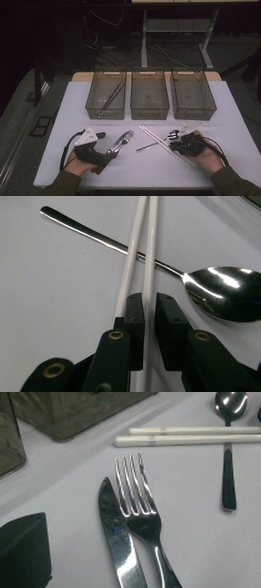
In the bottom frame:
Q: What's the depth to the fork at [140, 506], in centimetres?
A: 19
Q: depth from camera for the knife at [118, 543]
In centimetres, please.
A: 16
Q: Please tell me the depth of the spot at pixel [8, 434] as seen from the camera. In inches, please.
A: 8
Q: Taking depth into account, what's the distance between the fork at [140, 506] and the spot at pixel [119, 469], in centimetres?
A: 4
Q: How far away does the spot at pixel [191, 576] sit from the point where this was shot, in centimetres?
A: 15
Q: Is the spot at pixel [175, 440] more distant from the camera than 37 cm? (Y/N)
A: N
